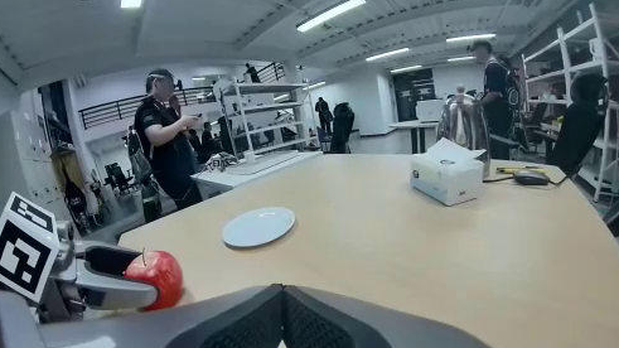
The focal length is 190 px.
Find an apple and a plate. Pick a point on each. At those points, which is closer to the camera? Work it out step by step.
Apple: at (154, 267), depth ≈ 20.1 cm
Plate: at (257, 227), depth ≈ 38.4 cm
Comparison: 20.1 < 38.4
Answer: apple
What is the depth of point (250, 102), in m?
3.34
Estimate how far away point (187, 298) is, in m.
0.23
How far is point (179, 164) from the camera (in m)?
1.29
